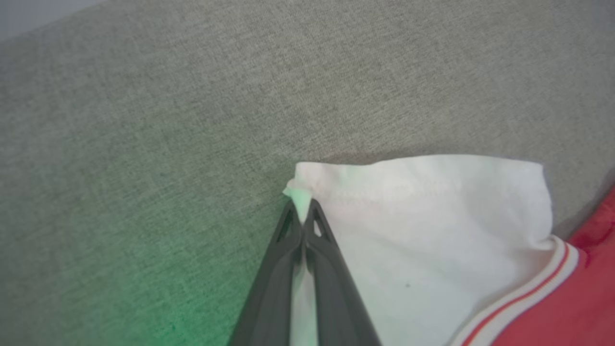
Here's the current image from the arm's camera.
**Question:** Tell which is farther away: point x=410, y=152 or point x=117, y=322. Tell me briefly.
**Answer:** point x=410, y=152

**Question:** How far back from the lens is point x=239, y=55? Roughly is fine. Tell me briefly.
**Answer:** Roughly 11 cm.

**Question:** I want to know how far point x=320, y=145 is from the camera. Roughly is fine. Tell me briefly.
**Answer:** Around 11 cm.

**Question:** Estimate how far from the lens point x=363, y=230 is. Roughly is fine. Tell me briefly.
**Answer:** Maybe 11 cm.

**Question:** which of point x=536, y=32 and point x=163, y=164 does the camera see from farther away
Answer in a sentence.
**Answer:** It would be point x=536, y=32.

